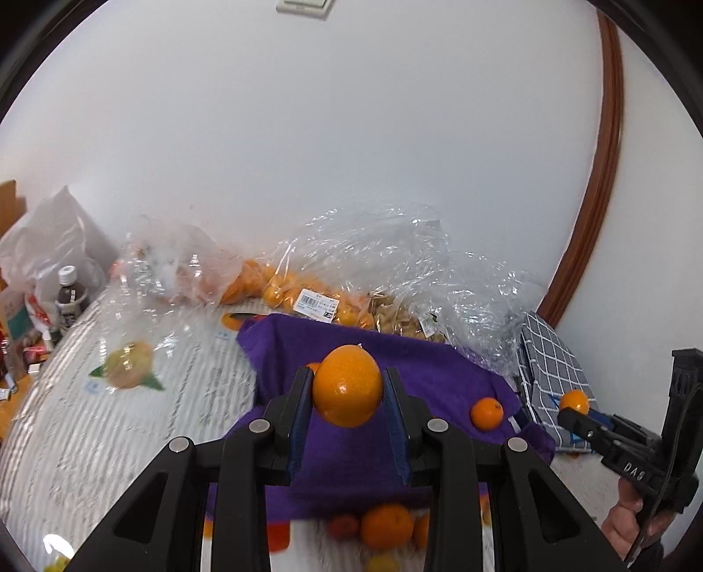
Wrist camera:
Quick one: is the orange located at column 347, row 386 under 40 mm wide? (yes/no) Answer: Yes.
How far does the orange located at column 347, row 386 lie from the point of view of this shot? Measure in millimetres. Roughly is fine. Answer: 102 mm.
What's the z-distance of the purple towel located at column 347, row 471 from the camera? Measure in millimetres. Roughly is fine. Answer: 198 mm.
